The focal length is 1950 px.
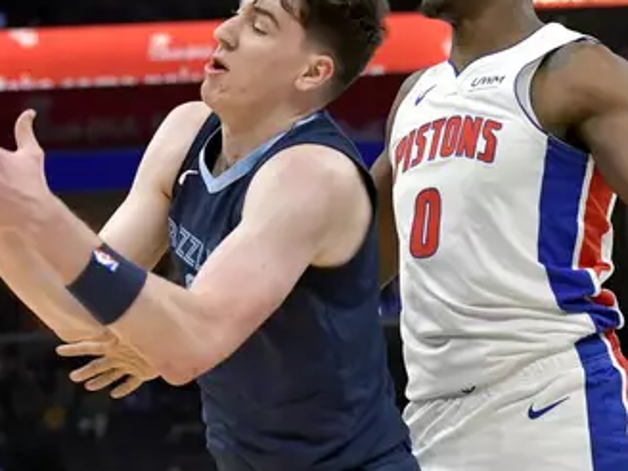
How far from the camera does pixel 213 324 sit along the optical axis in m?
3.32

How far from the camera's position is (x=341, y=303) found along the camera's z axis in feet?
12.2

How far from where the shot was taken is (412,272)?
4.30 metres

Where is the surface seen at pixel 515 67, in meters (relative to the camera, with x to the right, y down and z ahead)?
(0.45, -0.37, 4.31)

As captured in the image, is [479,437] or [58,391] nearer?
[479,437]

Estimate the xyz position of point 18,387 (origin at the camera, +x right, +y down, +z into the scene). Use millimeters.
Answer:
(-3091, 1591, 20293)

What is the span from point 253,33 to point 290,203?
455 mm

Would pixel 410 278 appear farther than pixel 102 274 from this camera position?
Yes

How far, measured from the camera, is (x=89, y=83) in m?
18.8

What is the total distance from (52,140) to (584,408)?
1435 cm

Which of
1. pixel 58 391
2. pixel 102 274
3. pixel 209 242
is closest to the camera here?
pixel 102 274

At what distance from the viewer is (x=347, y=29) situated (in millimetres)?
3896

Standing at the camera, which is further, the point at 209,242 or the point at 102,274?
the point at 209,242

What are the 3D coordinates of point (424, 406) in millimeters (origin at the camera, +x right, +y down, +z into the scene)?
(241, 375, 4267)

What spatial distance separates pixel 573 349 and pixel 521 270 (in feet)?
0.66

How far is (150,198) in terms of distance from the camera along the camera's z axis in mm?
4036

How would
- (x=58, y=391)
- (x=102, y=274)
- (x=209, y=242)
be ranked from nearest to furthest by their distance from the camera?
(x=102, y=274) → (x=209, y=242) → (x=58, y=391)

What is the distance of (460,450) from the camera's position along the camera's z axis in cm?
414

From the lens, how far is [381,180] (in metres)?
4.61

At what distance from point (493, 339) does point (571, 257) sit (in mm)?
249

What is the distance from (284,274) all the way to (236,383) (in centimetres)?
33

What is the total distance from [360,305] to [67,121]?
14.5 m

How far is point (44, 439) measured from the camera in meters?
19.8
